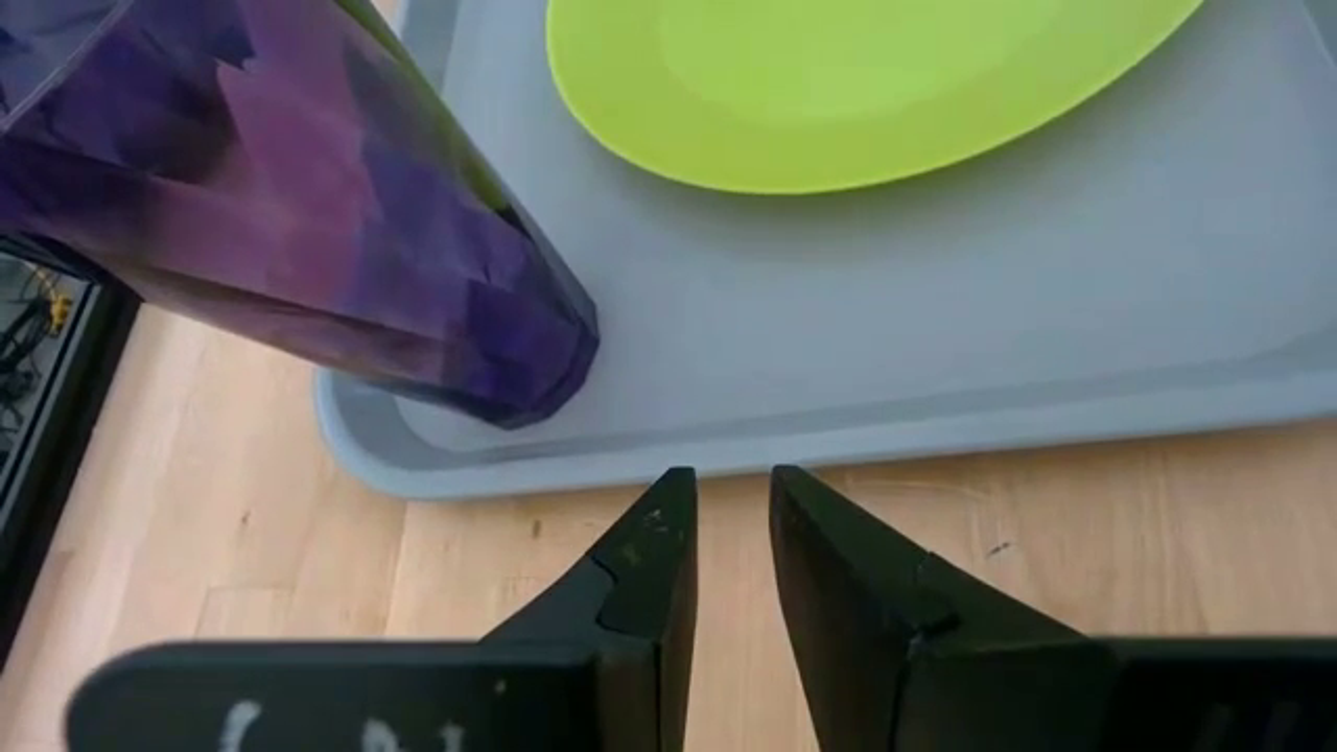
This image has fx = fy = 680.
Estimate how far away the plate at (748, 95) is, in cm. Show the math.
True span ≈ 18.0 cm
Edge pixels: (563, 97), (1089, 97)
Span in the image = 1089 − 563 = 526 px
Depth = focal length × true span ÷ span in the image = 680 × 18.0 ÷ 526 = 23.3 cm
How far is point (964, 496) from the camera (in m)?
0.181
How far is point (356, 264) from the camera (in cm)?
14.9
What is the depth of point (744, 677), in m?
0.185
